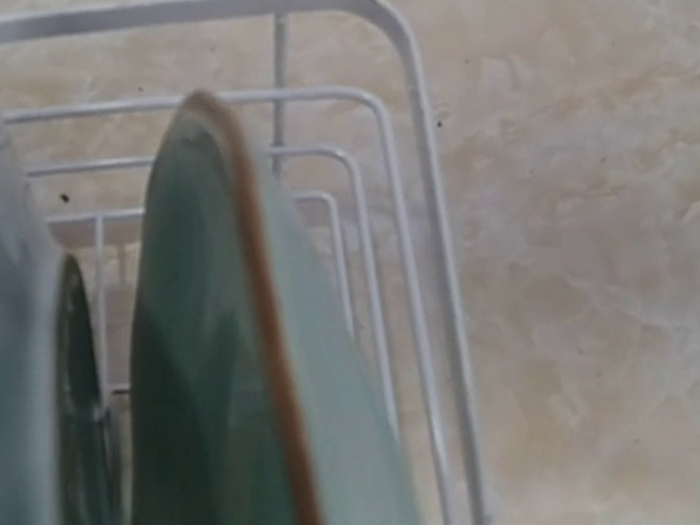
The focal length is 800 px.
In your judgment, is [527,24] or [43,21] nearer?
[43,21]

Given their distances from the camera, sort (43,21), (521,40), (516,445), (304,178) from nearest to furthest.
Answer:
(43,21)
(516,445)
(304,178)
(521,40)

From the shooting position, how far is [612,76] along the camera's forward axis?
1.101 ft

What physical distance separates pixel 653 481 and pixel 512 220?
4.46 inches

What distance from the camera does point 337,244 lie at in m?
0.300

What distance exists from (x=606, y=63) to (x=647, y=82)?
0.066 ft

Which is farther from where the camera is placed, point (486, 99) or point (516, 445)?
point (486, 99)

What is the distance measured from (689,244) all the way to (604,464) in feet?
0.324

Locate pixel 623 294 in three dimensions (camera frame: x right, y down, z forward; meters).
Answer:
(0.107, 0.013, 0.303)

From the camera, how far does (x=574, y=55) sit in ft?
1.106

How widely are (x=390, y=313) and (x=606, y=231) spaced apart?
0.309 feet

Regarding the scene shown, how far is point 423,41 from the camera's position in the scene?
0.333 m

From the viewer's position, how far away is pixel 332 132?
1.036 ft

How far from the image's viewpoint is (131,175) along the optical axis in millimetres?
303

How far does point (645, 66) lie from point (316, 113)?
15.0cm

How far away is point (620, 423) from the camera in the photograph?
0.287 metres

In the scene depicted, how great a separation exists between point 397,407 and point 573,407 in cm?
6.6

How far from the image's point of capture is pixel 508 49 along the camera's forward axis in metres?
0.335

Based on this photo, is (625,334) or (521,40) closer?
(625,334)

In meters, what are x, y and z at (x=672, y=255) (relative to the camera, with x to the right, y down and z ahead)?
(0.131, -0.002, 0.310)

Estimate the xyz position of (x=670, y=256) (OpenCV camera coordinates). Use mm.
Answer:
(130, -2, 310)

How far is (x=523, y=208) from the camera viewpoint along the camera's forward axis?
31.2 cm

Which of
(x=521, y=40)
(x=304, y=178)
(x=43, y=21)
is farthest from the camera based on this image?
(x=521, y=40)
